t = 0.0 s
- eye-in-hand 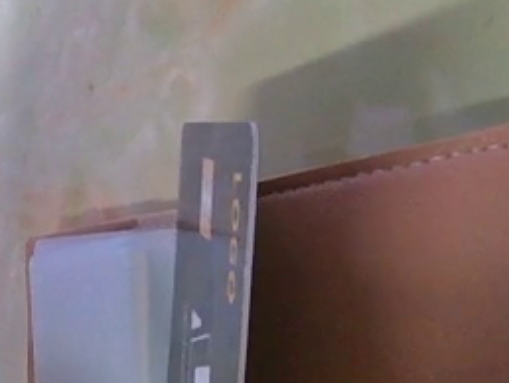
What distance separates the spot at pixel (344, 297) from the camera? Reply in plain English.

Estimated at 9.8 centimetres.

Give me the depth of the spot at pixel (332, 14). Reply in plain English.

12.4 centimetres from the camera.

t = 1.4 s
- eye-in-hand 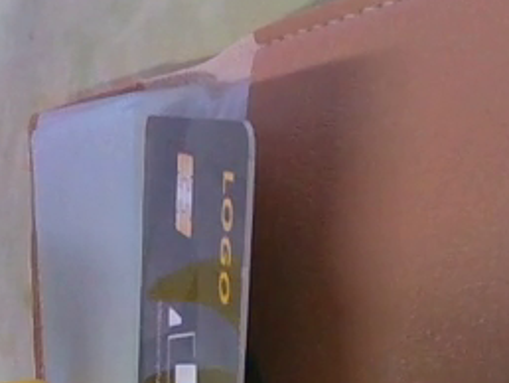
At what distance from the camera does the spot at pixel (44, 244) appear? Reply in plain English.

Estimated at 17.3 centimetres.

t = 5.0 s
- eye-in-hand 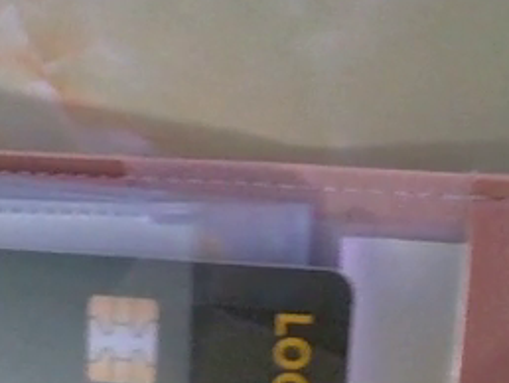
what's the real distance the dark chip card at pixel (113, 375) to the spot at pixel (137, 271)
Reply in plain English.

They're about 1.4 centimetres apart.

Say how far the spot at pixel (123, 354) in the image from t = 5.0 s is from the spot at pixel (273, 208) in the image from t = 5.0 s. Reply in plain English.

About 2.6 centimetres.

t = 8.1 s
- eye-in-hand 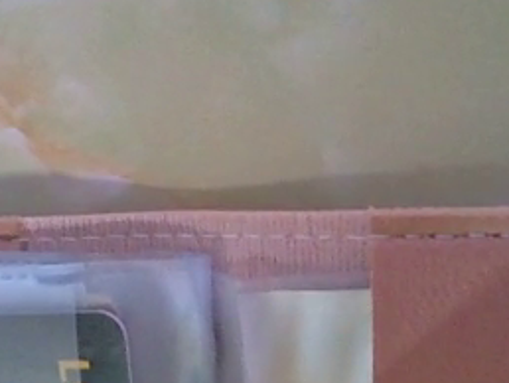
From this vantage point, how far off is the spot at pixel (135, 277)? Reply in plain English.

The depth is 8.7 centimetres.

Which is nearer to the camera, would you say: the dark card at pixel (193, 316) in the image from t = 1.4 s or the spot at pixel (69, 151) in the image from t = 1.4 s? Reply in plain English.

Looks like the dark card at pixel (193, 316) in the image from t = 1.4 s.

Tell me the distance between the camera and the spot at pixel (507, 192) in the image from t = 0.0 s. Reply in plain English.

8.1 centimetres from the camera.

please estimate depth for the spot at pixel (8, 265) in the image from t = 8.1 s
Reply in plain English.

It's about 9.1 centimetres away.

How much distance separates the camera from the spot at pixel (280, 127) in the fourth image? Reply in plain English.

8.9 centimetres.

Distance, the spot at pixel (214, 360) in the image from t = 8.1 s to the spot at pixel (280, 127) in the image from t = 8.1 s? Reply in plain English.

Somewhere around 2.8 centimetres.

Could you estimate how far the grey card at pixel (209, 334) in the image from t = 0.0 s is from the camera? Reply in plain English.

It's roughly 10.1 centimetres from the lens.

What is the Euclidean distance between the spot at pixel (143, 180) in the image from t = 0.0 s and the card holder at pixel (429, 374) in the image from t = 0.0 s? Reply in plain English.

Roughly 10.0 centimetres in a straight line.

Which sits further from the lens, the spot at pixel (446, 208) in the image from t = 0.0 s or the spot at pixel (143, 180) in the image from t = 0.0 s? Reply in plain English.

Looks like the spot at pixel (143, 180) in the image from t = 0.0 s.

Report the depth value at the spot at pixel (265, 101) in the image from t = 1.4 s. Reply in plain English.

Approximately 11.5 centimetres.

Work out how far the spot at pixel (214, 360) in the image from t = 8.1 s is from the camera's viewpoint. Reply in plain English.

Somewhere near 8.9 centimetres.

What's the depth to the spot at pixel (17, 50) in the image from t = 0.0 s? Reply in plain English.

That's 26.3 centimetres.

